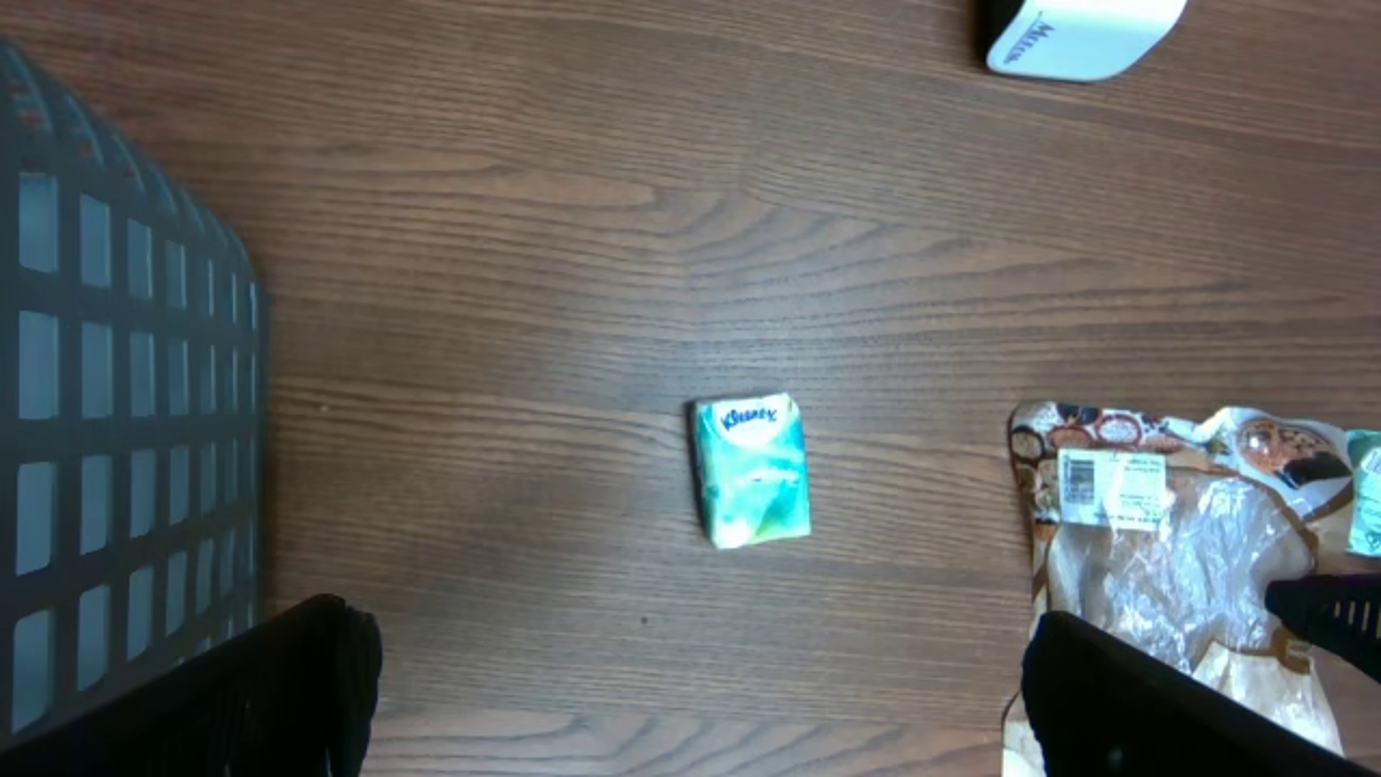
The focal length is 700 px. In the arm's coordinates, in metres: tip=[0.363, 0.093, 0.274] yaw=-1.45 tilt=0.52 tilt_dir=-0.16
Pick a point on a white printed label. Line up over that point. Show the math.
White printed label: pixel (1112, 486)
Where the gripper would land: (610, 476)
Offset right in the image ≈ 0.283 m
Offset up in the image ≈ -0.005 m
Image right, in the arm's axes = (cos(yaw), sin(yaw)) = (cos(-1.45), sin(-1.45)) = (0.121, -0.993)
Image up, in the arm's axes = (-sin(yaw), cos(yaw)) = (0.993, 0.121)
Move = offset right × image right + offset up × image up = 0.283 × (0.121, -0.993) + (-0.005) × (0.993, 0.121) = (0.029, -0.282) m
Target = tip + move = (0.363, 0.093) + (0.029, -0.282) = (0.392, -0.189) m
Distance to move = √(0.029² + (-0.282)²) = 0.283 m
Lined up to begin with (within 0.02 m)? 0.283 ≥ 0.02, so no
